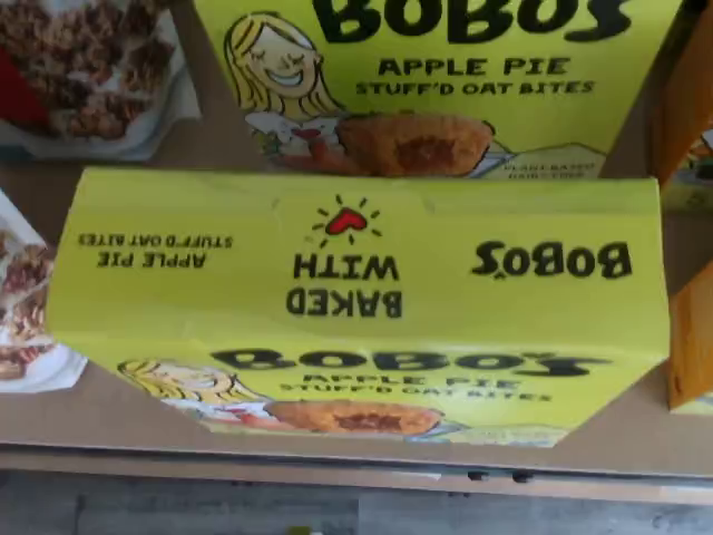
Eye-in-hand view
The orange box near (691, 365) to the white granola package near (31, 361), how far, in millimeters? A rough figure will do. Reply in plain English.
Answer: Around 275 mm.
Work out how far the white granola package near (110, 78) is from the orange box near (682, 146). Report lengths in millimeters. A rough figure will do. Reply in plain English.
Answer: roughly 251 mm
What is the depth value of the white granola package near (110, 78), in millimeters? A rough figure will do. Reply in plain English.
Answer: Its depth is about 304 mm.
